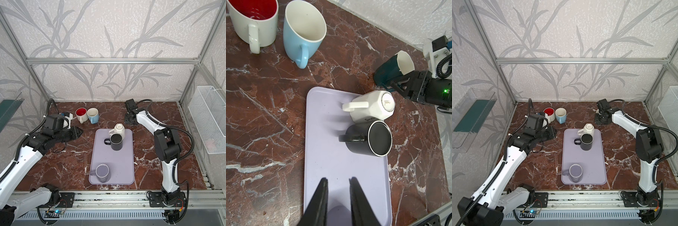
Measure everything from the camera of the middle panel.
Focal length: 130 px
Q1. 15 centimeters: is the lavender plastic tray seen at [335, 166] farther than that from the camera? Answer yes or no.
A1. yes

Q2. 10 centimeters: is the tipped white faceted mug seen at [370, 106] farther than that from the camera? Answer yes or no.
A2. yes

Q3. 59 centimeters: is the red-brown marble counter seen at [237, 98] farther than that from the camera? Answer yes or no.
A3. no

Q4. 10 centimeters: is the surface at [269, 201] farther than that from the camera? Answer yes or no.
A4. yes

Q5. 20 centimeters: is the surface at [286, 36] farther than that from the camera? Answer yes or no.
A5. yes

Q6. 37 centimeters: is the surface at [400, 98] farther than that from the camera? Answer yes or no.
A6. yes

